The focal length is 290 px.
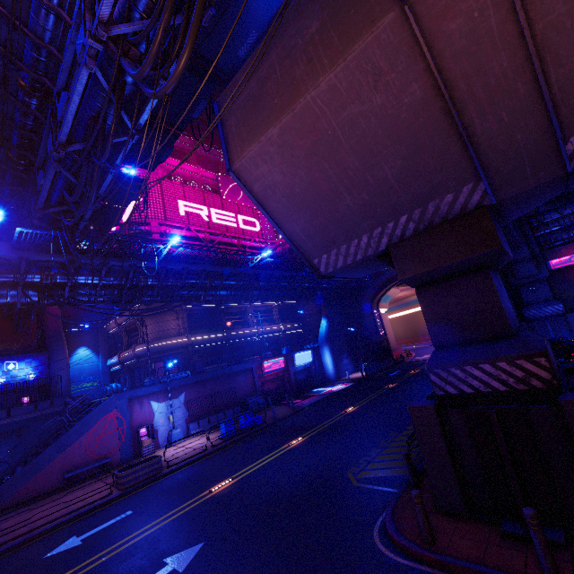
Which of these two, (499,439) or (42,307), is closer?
(499,439)

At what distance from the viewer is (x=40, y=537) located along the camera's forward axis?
11812 mm

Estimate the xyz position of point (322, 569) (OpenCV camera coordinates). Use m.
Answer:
(0.84, 6.71, 6.81)

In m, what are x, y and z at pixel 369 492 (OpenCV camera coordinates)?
(2.76, 6.91, 9.64)

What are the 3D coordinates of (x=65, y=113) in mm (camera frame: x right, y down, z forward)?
(-8000, -6255, 10344)

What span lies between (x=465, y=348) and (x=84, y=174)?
46.7 feet

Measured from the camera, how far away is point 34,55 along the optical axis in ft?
35.5

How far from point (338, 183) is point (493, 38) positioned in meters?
4.14

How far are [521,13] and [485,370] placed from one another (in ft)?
24.4

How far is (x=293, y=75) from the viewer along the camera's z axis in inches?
292

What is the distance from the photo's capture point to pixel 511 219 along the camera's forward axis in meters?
9.19

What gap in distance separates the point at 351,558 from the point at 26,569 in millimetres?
11140

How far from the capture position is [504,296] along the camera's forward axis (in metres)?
8.42

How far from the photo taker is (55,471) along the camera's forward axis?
1725 cm

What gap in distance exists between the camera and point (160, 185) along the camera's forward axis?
34.0 meters

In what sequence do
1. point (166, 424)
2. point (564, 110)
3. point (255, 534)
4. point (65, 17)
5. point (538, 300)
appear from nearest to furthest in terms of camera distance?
point (564, 110) < point (255, 534) < point (65, 17) < point (166, 424) < point (538, 300)

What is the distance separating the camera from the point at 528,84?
5719mm

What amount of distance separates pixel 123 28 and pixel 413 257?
9.98 meters

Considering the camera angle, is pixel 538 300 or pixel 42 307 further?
pixel 538 300

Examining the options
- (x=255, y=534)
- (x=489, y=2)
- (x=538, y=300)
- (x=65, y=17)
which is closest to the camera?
(x=489, y=2)

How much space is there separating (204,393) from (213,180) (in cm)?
3003

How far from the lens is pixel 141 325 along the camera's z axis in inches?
1259

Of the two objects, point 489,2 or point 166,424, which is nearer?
point 489,2
